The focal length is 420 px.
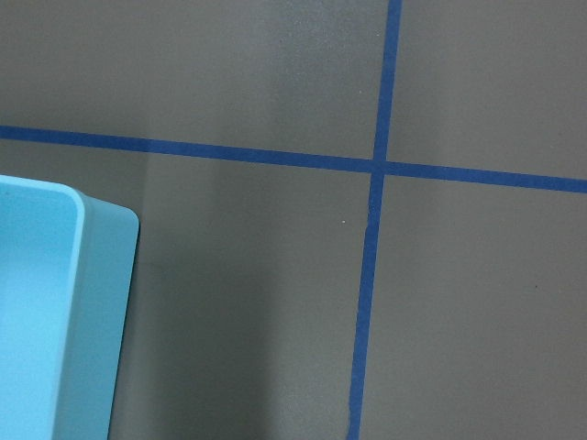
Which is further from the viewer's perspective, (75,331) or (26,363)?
(26,363)

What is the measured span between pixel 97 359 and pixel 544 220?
0.333m

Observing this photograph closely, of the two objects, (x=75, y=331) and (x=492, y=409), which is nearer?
(x=75, y=331)

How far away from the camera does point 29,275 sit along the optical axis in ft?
1.060

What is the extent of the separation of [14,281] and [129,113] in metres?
0.157

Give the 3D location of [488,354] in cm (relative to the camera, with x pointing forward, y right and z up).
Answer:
(32.0, 14.7, -10.3)

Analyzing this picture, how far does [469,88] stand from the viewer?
0.322m

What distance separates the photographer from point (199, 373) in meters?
0.323

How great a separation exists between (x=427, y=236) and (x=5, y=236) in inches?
12.74

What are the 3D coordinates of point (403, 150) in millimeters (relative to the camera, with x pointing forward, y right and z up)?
(322, 83, 52)

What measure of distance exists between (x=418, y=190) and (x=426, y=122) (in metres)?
0.052

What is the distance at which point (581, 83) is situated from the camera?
0.320 m

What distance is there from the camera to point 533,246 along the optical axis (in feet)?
1.049

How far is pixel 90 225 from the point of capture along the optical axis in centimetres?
23.2

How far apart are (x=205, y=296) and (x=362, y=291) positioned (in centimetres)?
12.0

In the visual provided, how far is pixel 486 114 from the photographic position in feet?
1.054

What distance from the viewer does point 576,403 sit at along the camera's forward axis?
31.8 centimetres

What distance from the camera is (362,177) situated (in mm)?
323

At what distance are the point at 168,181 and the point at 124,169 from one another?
0.035 m

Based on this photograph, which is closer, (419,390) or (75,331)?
(75,331)

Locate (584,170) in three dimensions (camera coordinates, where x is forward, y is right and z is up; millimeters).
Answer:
(320, 221, 36)
